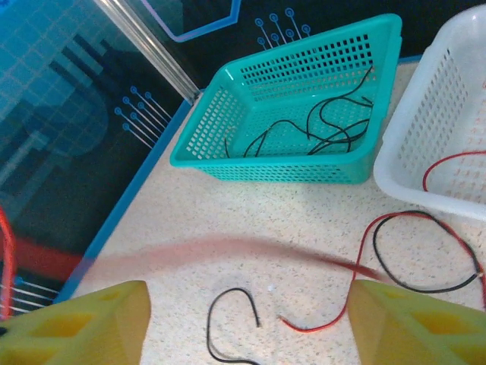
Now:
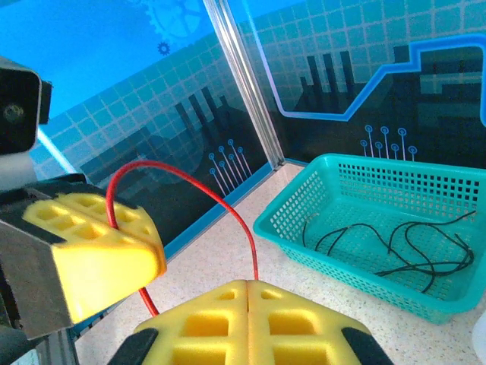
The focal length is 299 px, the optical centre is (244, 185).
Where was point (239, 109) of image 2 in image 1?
[128, 50]
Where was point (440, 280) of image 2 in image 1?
[356, 143]
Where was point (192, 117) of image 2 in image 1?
[76, 73]
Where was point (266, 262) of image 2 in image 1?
[202, 193]
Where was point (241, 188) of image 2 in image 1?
[166, 134]
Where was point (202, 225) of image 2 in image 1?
[136, 184]
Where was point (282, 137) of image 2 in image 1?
[188, 67]
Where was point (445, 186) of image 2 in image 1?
[340, 52]
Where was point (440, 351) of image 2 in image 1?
[366, 206]
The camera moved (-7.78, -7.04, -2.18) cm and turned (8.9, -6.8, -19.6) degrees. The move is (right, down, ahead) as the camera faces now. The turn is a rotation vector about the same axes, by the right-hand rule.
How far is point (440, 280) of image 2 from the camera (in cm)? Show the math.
Same point in image 1: (356, 143)
Lens distortion: small
With the camera's turn undone = (356, 143) rotated by (-8.9, 6.8, 19.6) degrees = (398, 236)
Parallax in y = 236 − 280 = -44 px
Pixels from centre = 236 − 185 = 51 px
Depth = (focal length × move down − pixels from centre × move ahead) / parallax = (299 × (-7.04) − 51 × (-2.18)) / (-44) = (-2104.96 − (-111.18)) / (-44) = -1993.78 / (-44) = 45.3 cm
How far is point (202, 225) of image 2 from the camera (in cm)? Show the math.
Same point in image 1: (136, 184)
Lens distortion: small
With the camera's turn undone = (136, 184) rotated by (-8.9, 6.8, 19.6) degrees = (172, 200)
Parallax in x = 172 − 202 = -30 px
Pixels from centre = 172 − 244 = -72 px
Depth = (focal length × move right − pixels from centre × move ahead) / parallax = (299 × (-7.78) − (-72) × (-2.18)) / (-30) = (-2326.22 − 156.96) / (-30) = -2483.18 / (-30) = 82.8 cm
